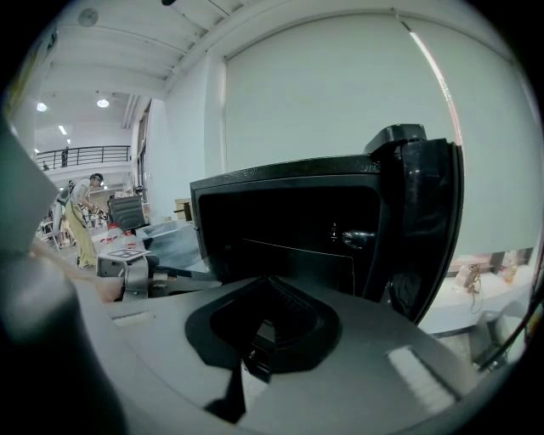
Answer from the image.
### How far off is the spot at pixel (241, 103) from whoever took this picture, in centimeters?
Roughly 81.9 cm.

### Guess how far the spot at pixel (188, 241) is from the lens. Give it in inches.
Roughly 30.7 in.

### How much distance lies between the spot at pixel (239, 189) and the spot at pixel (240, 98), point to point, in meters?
The distance is about 1.134 m.

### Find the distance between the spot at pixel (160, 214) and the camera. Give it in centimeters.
Maybe 160.6 cm.

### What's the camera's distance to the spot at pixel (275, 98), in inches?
Its depth is about 27.1 in.

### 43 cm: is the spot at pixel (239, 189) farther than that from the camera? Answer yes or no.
No.

